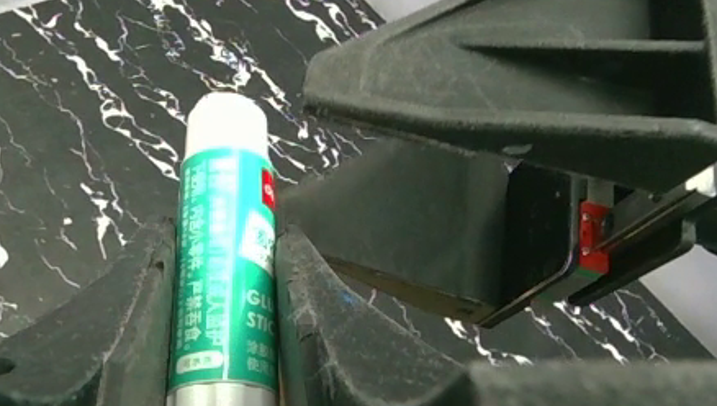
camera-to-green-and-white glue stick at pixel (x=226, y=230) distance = 12.7 centimeters
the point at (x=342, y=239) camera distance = 21.5 centimeters
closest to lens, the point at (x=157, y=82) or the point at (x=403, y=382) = The point at (x=403, y=382)
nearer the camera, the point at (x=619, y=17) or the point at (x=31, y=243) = The point at (x=619, y=17)
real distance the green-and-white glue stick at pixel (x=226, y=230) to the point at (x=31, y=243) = 39.4 centimeters
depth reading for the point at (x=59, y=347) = 8.0 centimeters
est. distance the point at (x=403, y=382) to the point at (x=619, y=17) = 12.9 centimeters
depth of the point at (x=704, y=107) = 15.2 centimeters
